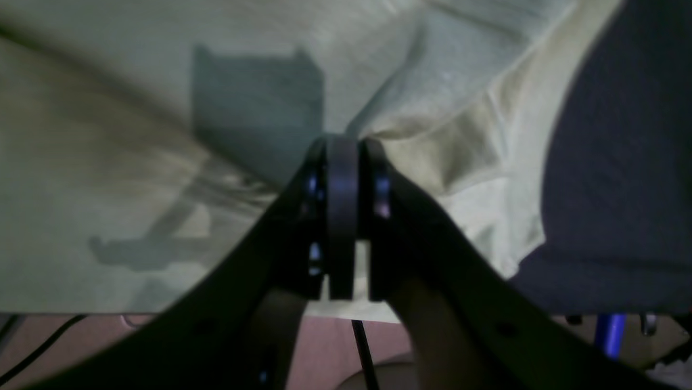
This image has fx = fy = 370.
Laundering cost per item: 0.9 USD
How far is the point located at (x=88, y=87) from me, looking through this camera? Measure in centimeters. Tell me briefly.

Maybe 14.6cm.

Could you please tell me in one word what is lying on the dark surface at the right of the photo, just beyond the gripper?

Fabric

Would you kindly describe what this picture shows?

A dark gripper reaches over a rumpled, pale greyish-beige cloth with shadows across it, with a dark surface to the right and a pinkish area with cables along the bottom.

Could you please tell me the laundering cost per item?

0.9 USD per item

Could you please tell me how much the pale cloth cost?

I'm sorry, but the photo can't show what the cloth cost.

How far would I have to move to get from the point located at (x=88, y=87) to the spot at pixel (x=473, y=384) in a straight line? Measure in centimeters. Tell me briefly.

16.5cm or so.

